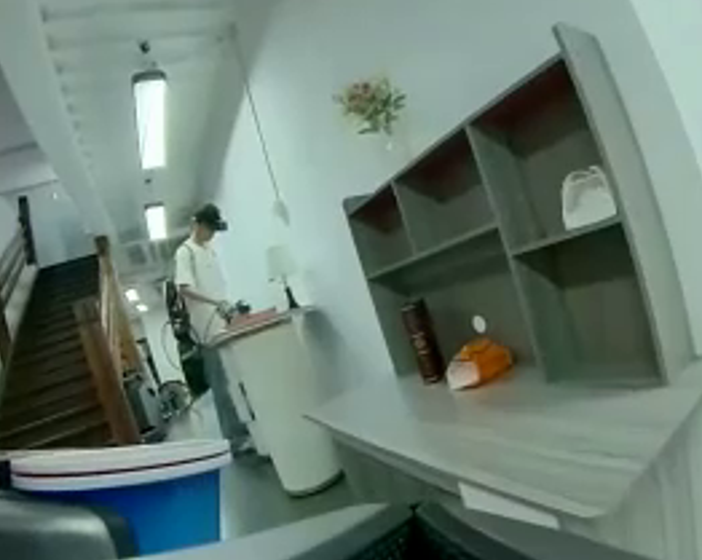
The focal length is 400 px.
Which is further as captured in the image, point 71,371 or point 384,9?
point 71,371

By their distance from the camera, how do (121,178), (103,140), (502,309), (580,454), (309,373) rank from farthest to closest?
(121,178), (103,140), (309,373), (502,309), (580,454)

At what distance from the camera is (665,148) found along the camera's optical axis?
550 mm

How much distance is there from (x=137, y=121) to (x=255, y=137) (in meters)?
0.870

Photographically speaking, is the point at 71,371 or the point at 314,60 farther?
the point at 71,371

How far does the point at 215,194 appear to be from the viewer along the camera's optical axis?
3.793m

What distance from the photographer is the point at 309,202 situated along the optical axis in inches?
76.23

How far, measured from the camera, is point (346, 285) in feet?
5.844

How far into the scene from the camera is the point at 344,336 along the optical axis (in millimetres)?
1961

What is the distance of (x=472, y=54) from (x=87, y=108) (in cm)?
297.8

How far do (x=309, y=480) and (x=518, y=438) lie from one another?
1350mm

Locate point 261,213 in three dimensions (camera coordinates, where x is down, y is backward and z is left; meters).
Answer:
(-0.439, -2.669, 0.590)

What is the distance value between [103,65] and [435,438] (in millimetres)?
2990

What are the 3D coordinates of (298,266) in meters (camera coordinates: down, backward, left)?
(-0.076, -2.272, 0.291)

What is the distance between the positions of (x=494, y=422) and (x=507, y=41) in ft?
2.605

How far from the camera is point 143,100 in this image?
2349 mm

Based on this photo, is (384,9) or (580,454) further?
(384,9)

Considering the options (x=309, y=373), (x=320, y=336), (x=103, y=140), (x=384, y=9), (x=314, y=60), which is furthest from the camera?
(x=103, y=140)

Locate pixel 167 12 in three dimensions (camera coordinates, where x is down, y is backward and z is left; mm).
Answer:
(-1596, -2169, 1132)

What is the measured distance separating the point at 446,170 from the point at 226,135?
243.7 cm

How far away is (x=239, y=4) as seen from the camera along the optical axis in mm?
2224

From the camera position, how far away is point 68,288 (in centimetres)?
402.4

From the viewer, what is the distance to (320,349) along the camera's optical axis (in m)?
2.331
